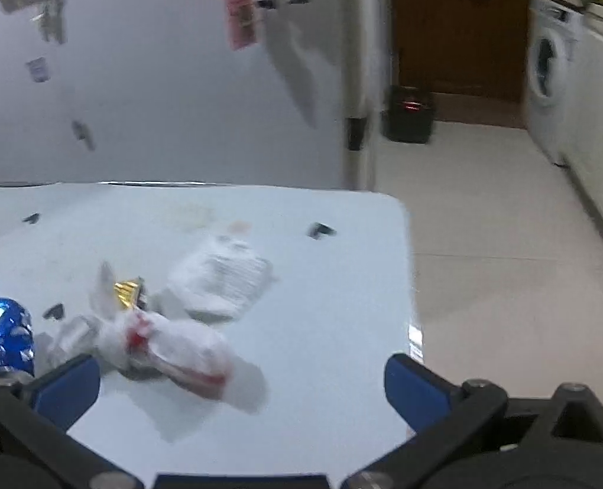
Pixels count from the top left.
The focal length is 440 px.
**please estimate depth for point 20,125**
approximately 89.2 cm

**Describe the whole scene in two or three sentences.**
A pale tabletop holds crumpled white plastic, a shiny gold scrap, a blue shiny item at the left edge and a few small dark pieces. Dark gripper fingers with blue pads reach in from the bottom of the view. Behind the table are a pale upright surface with things stuck on it, a tiled floor and a white front-loading machine.

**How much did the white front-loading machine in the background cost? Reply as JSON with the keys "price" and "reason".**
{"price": null, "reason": "The photo doesn't show what the machine cost, so I can't tell."}

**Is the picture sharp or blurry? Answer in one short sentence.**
The picture is somewhat blurry.

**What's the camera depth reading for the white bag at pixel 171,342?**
approximately 32.8 cm

